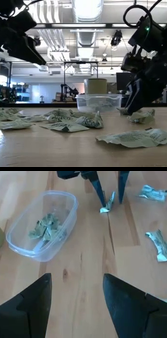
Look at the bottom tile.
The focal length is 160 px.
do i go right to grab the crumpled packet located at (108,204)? yes
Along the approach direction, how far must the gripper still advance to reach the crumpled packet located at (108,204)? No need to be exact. 0.23 metres
